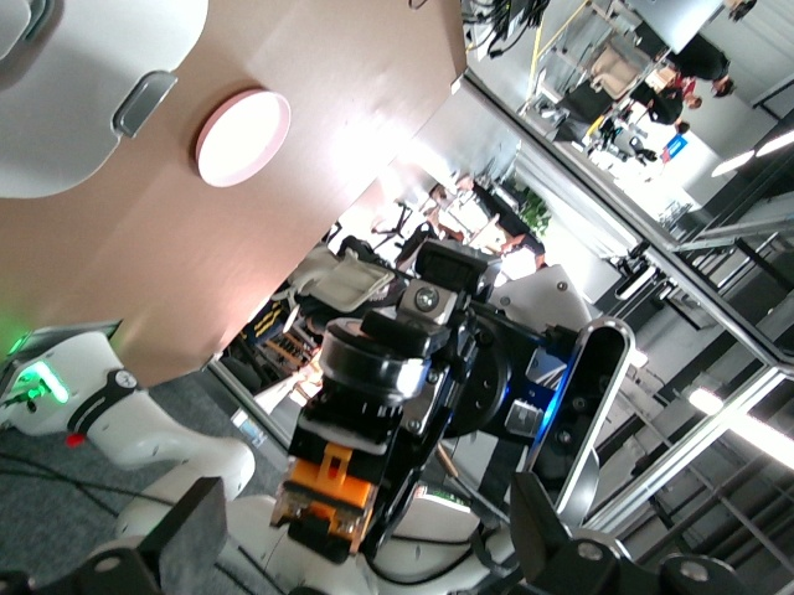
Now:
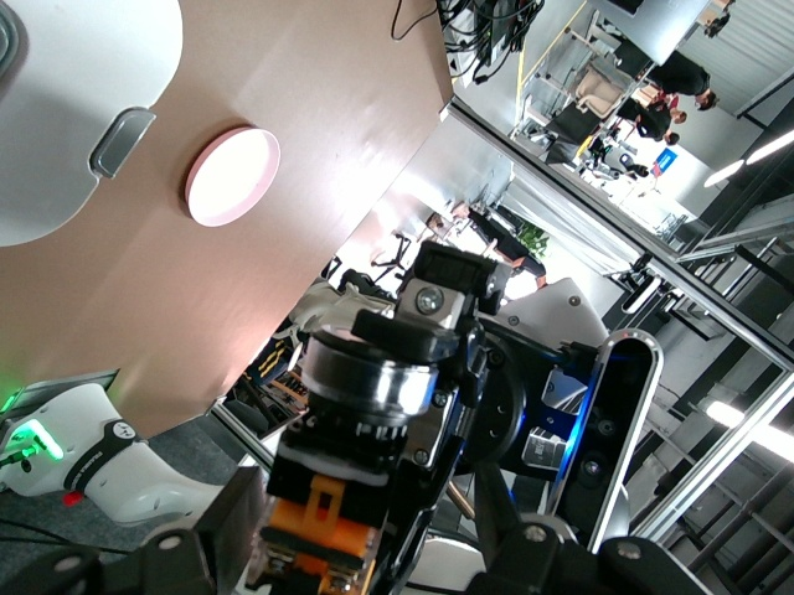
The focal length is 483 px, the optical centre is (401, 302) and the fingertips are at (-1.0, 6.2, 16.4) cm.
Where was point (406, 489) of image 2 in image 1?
[400, 451]
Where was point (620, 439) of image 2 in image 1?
[591, 414]
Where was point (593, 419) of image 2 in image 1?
[569, 395]
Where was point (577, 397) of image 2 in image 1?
[557, 374]
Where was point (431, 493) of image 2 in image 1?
[421, 456]
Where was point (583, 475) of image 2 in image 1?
[556, 443]
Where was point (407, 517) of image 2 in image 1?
[400, 474]
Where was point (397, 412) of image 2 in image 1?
[395, 395]
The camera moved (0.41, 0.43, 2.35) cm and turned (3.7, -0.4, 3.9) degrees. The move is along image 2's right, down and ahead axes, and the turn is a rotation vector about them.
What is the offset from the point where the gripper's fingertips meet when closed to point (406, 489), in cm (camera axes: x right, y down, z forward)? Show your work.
Match in image 1: (400, 451)
Lens distortion: small
Corrected for the turn = (400, 451) rotated by (-3.7, 0.4, -3.9) degrees = (415, 485)
Parallax in x = 415 − 406 = 9 px, too small to triangulate
Depth ≈ 17.7 cm
Right of the camera = (x − centre x) × depth / focal length = (406 − 401) × 17.7 / 483 = 0.2 cm
Down from the camera = (y − centre y) × depth / focal length = (489 − 302) × 17.7 / 483 = 6.9 cm
Offset = (right, down, depth) − fingertips = (0.2, 6.9, 17.7) − (-1.0, 6.2, 16.4) = (1.2, 0.7, 1.3) cm
Between the fingers? maybe
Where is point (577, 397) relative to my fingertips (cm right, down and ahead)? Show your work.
Match in image 1: (557, 374)
Lens distortion: small
Corrected for the turn = (557, 374) rotated by (-3.7, 0.4, -3.9) degrees = (568, 395)
Parallax in x = 568 − 577 = -9 px, too small to triangulate
Depth ≈ 25.2 cm
Right of the camera = (x − centre x) × depth / focal length = (577 − 401) × 25.2 / 483 = 9.2 cm
Down from the camera = (y − centre y) × depth / focal length = (397 − 302) × 25.2 / 483 = 5.0 cm
Offset = (right, down, depth) − fingertips = (9.2, 5.0, 25.2) − (-1.0, 6.2, 16.4) = (10.2, -1.2, 8.8) cm
Between the fingers? no
